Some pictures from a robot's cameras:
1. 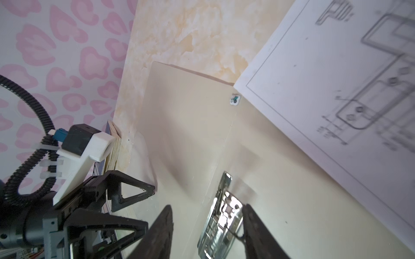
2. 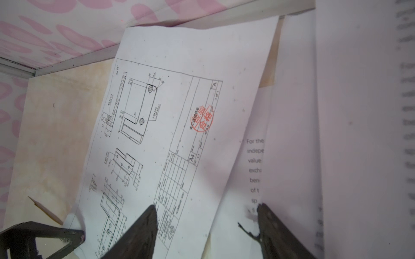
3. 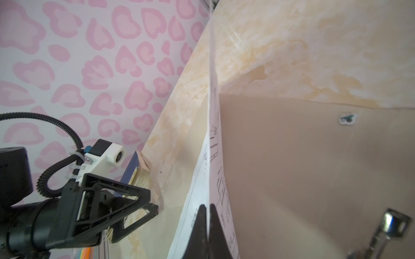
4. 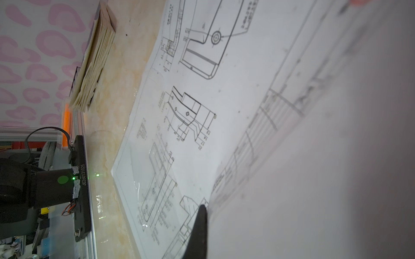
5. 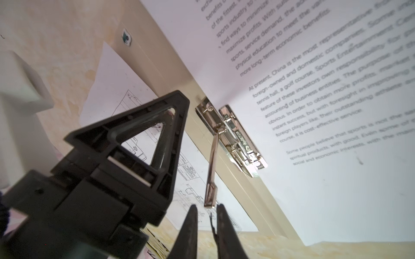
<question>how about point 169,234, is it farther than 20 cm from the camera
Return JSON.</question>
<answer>{"estimate": true}</answer>
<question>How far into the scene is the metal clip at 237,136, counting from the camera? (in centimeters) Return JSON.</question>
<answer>{"estimate_cm": 14.9}</answer>
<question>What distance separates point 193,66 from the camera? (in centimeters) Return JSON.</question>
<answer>{"estimate_cm": 13.2}</answer>
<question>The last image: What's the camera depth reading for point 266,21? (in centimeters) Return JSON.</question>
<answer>{"estimate_cm": 9.6}</answer>
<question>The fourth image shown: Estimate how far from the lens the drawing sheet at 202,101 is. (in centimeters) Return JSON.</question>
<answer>{"estimate_cm": 11.0}</answer>
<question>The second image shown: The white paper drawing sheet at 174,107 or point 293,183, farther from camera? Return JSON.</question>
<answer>{"estimate": "white paper drawing sheet at 174,107"}</answer>
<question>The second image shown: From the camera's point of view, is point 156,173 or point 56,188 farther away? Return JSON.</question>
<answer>{"estimate": "point 56,188"}</answer>
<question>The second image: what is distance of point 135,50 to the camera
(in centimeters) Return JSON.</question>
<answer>{"estimate_cm": 18.4}</answer>
